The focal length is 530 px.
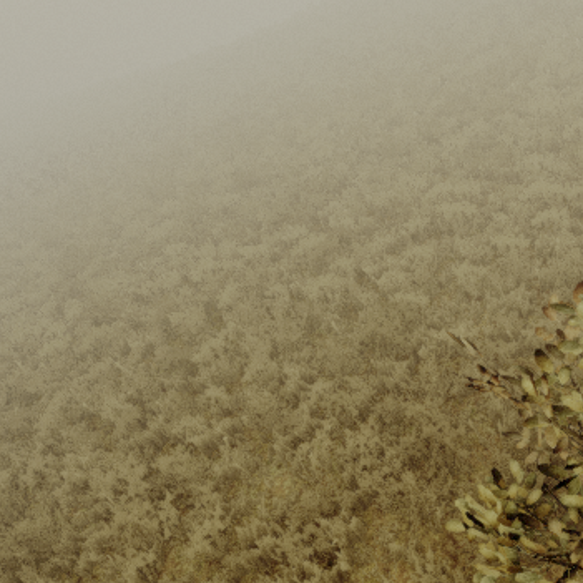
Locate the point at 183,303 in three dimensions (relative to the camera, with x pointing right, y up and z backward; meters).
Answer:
(-1.97, -0.22, -9.95)

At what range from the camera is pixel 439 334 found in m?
6.35

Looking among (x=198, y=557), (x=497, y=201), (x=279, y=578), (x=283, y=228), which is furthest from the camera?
(x=283, y=228)

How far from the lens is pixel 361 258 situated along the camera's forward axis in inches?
345

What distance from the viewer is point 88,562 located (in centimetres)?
618

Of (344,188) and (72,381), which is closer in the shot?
(72,381)

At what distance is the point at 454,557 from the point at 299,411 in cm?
242

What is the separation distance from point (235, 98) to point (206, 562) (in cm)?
1883

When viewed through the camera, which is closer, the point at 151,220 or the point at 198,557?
the point at 198,557

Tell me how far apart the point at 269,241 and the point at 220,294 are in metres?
1.54

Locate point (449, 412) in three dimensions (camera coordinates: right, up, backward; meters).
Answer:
(1.76, -1.34, -5.76)

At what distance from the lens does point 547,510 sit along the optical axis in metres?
2.85

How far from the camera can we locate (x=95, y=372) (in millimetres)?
8842

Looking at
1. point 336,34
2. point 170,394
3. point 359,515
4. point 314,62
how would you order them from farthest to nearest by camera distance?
1. point 336,34
2. point 314,62
3. point 170,394
4. point 359,515

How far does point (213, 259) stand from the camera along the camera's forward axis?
11.0 m

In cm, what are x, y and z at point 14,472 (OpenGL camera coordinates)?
(-394, -260, -775)

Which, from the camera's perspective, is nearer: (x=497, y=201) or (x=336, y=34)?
(x=497, y=201)

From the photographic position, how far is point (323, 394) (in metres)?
6.71

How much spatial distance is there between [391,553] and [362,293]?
13.1 ft

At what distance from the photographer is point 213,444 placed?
6.91 m

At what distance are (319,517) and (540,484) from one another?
213cm

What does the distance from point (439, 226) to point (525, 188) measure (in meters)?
1.46

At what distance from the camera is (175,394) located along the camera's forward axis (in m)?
7.07
